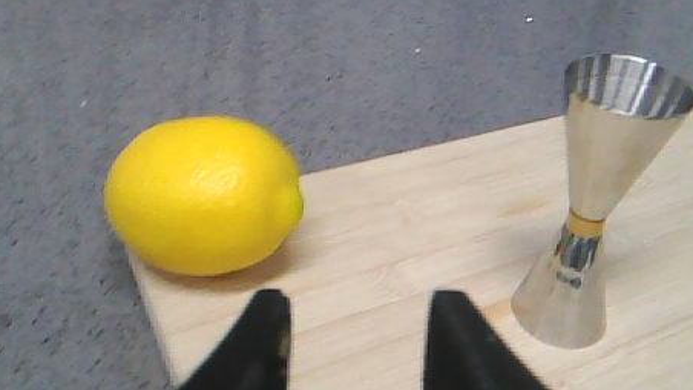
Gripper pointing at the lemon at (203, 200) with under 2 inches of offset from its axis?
nope
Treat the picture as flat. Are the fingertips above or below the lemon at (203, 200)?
below
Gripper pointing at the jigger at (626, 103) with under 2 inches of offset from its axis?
nope
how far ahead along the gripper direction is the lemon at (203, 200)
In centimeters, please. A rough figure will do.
about 17 centimeters
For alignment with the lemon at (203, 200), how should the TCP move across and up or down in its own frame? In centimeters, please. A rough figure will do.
left by 6 centimeters, then down by 6 centimeters
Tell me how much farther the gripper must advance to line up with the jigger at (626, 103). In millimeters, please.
about 171 millimeters
